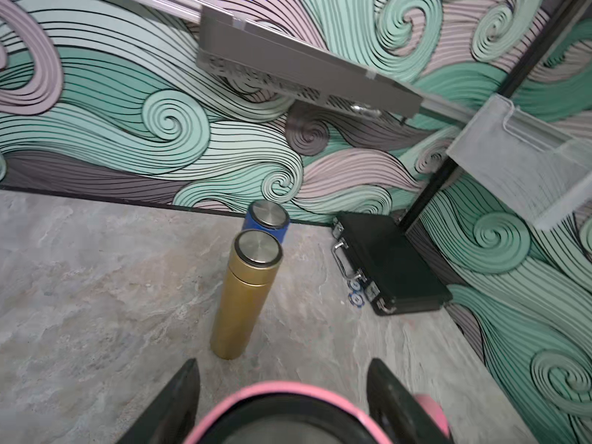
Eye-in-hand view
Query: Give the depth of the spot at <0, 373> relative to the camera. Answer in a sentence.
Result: Judging by eye, the spot at <0, 373> is 29.7 centimetres from the camera.
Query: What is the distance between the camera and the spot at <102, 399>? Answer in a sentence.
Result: Along the camera's viewing axis, the spot at <102, 399> is 31.5 centimetres out.
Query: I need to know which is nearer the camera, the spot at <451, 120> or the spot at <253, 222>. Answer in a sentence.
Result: Of the spot at <451, 120> and the spot at <253, 222>, the one in front from the camera's view is the spot at <253, 222>.
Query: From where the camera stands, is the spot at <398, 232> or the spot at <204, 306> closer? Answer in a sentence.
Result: Out of the spot at <398, 232> and the spot at <204, 306>, closest to the camera is the spot at <204, 306>.
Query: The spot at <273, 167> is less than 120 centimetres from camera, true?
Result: Yes
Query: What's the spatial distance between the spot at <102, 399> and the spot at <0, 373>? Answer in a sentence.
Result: The straight-line distance between the spot at <102, 399> and the spot at <0, 373> is 13.1 centimetres.
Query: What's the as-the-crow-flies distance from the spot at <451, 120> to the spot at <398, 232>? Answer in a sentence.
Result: The spot at <451, 120> and the spot at <398, 232> sit about 31.9 centimetres from each other.
